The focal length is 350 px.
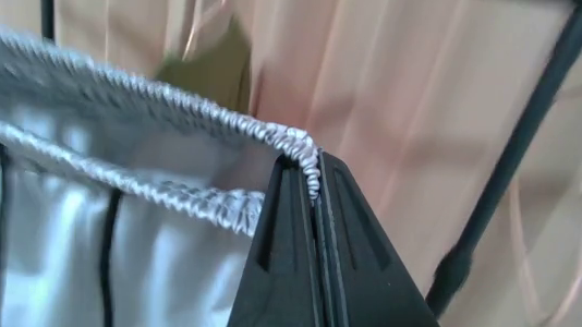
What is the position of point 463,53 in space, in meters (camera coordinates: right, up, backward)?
(0.278, 0.175, -0.580)

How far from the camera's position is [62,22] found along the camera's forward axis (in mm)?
774

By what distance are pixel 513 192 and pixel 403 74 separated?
0.288 m

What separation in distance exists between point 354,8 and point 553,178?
1.458ft

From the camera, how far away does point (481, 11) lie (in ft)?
1.815

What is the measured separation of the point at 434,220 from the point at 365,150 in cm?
18.8

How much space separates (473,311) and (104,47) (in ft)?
3.070

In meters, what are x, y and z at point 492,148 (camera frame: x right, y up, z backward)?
(0.345, 0.024, -0.613)

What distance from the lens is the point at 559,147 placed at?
59.7 centimetres

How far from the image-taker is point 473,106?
0.599 metres

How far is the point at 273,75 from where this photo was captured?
0.685m

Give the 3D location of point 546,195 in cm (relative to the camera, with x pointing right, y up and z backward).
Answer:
(44.4, -5.6, -61.7)

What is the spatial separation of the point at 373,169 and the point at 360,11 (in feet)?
0.925

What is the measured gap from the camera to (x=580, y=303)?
65.6cm

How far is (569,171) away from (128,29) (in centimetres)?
83.2

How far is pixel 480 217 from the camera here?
1.183ft

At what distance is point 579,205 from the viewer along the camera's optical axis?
60.8 cm

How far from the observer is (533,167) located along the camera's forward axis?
61.1cm
